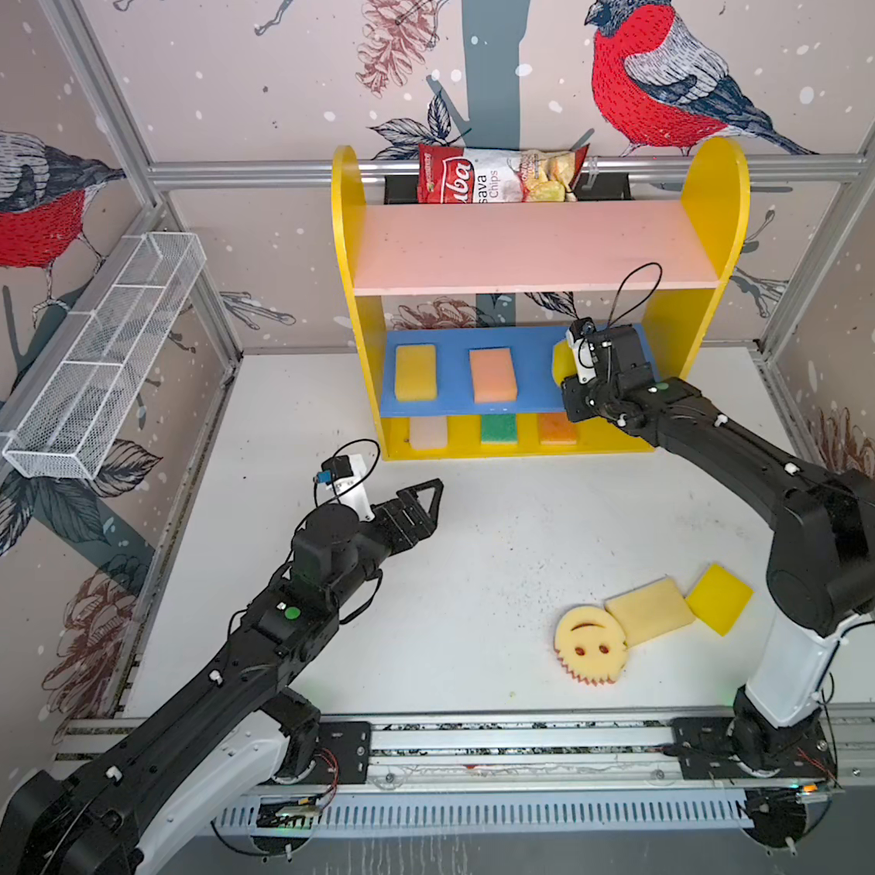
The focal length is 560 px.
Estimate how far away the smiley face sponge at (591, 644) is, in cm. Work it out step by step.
Real size ≈ 10.2 cm
Endpoints: (566, 669), (616, 619)
Size in the image = √((616 − 566)² + (669 − 619)²) = 71 px
Depth = focal length × real size ÷ size in the image = 560 × 10.2 ÷ 71 = 80.5 cm
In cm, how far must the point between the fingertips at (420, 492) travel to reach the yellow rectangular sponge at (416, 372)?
25.7
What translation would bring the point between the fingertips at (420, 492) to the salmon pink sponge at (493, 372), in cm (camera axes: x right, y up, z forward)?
11.0, 17.6, 17.4
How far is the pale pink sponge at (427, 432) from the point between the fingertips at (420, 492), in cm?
26.4
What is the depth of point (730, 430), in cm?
59.4
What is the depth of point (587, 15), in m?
0.81
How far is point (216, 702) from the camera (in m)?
0.50
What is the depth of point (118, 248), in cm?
88.1
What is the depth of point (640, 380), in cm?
72.2
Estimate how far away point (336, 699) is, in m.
0.80
